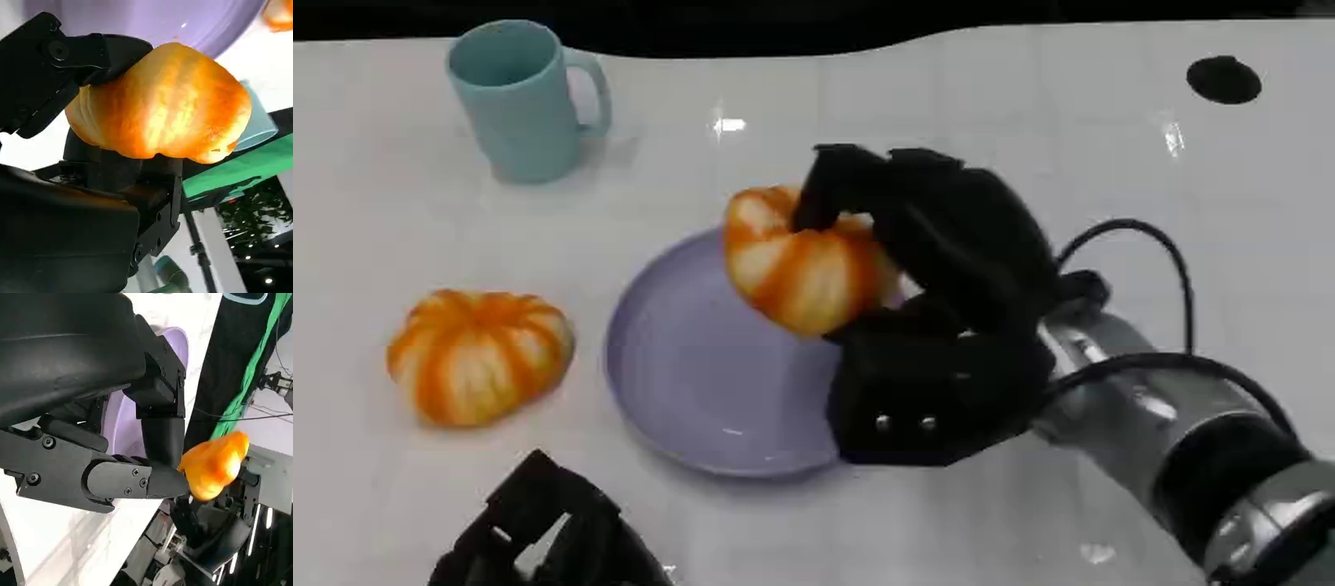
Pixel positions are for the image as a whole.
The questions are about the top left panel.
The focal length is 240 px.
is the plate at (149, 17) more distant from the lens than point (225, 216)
No.
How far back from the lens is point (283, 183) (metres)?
About 2.626 metres.
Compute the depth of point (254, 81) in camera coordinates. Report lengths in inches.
About 15.9 inches.
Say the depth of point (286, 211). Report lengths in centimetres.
About 409.5 centimetres.
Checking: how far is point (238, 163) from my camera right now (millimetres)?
About 805 millimetres.
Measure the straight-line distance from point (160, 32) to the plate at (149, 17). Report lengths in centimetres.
About 2.2 centimetres.
